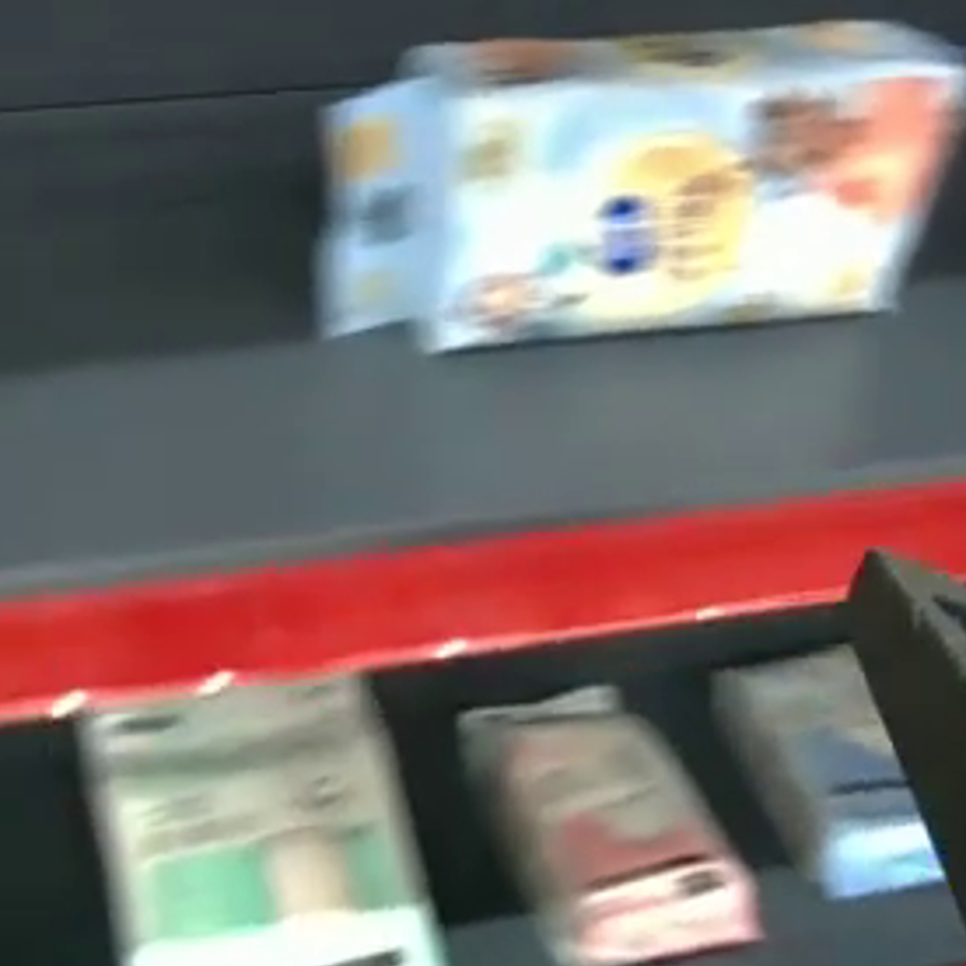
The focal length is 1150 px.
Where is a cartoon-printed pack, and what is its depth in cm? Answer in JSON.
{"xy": [670, 180], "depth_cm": 43.5}
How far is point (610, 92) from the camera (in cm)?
41.5
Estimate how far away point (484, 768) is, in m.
0.80
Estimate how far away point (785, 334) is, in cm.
46.8
